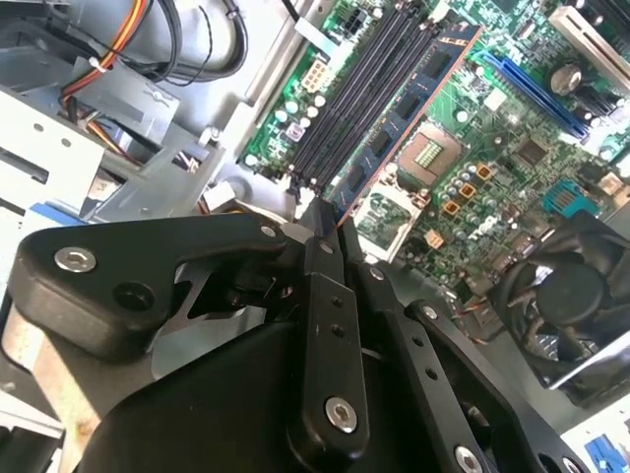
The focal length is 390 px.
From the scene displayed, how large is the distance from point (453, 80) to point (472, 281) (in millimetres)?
171

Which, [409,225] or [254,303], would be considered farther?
[409,225]

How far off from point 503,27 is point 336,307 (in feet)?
0.848

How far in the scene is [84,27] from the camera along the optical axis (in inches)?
10.42

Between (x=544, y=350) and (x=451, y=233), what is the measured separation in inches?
4.75

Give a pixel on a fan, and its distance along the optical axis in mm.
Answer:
(561, 296), 251 mm

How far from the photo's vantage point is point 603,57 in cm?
25.4

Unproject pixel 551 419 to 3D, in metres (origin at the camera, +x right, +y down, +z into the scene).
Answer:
(0.147, 0.113, 0.238)

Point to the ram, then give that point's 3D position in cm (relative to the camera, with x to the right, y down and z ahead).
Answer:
(409, 114), at (3.4, -4.4, 14.0)

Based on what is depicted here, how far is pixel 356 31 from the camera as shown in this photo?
0.254m

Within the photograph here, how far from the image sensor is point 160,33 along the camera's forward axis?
263 millimetres

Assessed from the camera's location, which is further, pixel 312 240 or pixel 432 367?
pixel 312 240

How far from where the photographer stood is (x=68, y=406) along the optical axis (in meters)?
0.062

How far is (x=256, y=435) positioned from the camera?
2.39 inches

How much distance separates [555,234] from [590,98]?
0.100 metres

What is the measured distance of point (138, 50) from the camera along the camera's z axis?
0.269 meters

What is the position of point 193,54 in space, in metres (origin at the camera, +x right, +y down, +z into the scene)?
(-0.086, -0.128, 0.274)

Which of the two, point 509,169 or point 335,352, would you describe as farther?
point 509,169

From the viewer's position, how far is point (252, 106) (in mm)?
291
